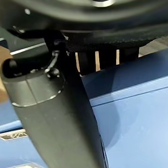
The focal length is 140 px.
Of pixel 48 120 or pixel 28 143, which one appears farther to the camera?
pixel 28 143

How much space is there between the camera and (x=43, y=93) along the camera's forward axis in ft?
0.191

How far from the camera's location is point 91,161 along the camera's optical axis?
0.075 m

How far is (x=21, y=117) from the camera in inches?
2.59

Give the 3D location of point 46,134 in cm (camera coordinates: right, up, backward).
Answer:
(-1.8, -2.4, -6.7)

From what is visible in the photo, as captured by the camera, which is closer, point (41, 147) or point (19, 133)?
point (41, 147)

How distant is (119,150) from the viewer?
11.0 centimetres

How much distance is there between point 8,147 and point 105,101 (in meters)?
0.090

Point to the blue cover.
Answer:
(165,131)

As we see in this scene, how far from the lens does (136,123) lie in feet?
0.308

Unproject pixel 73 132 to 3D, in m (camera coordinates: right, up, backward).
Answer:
(-0.005, -0.023, -0.066)

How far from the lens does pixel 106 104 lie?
0.086m

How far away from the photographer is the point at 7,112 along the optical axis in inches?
4.45

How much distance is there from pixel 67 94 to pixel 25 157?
0.096m

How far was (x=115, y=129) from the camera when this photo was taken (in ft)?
0.321

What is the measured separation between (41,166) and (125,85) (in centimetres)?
11.2

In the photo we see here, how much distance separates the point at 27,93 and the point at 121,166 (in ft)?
0.359
